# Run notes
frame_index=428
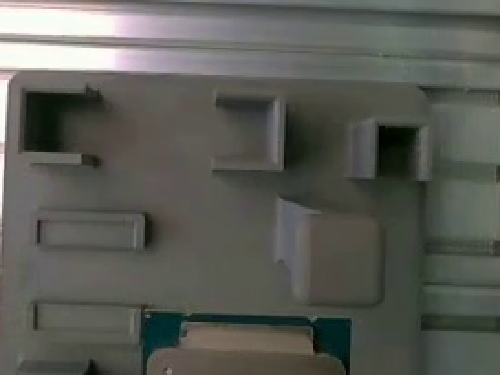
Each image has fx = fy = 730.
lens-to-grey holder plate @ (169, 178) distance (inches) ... 14.8
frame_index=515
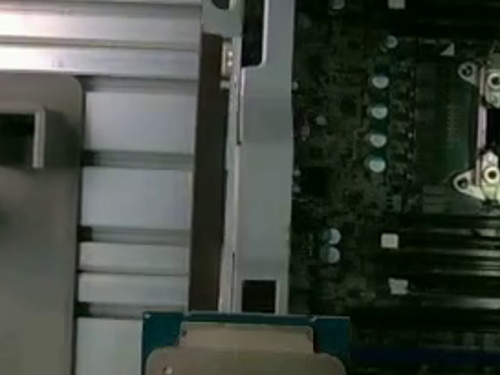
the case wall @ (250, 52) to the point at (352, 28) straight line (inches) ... 5.9
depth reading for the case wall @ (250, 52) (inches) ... 9.0
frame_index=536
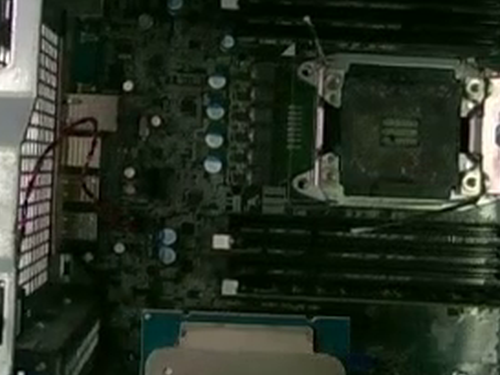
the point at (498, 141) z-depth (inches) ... 14.1
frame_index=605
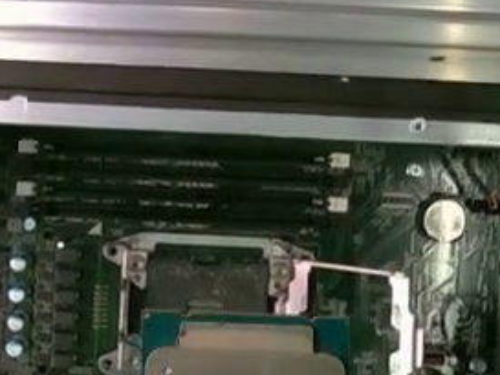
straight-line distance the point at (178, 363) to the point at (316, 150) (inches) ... 8.3
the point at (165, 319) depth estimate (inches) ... 6.2
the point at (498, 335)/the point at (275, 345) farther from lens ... point at (498, 335)
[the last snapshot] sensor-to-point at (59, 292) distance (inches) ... 13.8
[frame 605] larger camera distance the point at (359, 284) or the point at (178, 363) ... point at (359, 284)
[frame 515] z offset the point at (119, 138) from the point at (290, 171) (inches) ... 6.6
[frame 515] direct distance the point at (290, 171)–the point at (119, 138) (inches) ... 7.3
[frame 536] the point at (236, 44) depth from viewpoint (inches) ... 14.1
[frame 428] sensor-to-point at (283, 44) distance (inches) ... 15.1
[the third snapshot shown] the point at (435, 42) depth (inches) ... 14.4
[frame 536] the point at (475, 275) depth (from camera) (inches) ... 14.5
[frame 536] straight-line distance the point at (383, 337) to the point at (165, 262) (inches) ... 4.5
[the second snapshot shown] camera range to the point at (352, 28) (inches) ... 14.3
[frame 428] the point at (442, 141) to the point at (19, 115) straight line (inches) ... 8.5
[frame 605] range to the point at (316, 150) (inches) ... 14.0
